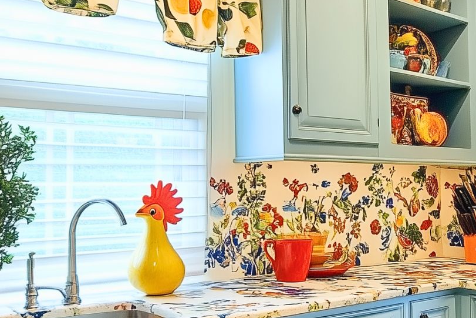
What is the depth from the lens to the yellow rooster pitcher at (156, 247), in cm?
209.2
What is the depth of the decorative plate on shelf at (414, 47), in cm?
288.3
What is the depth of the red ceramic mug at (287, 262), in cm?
235.0
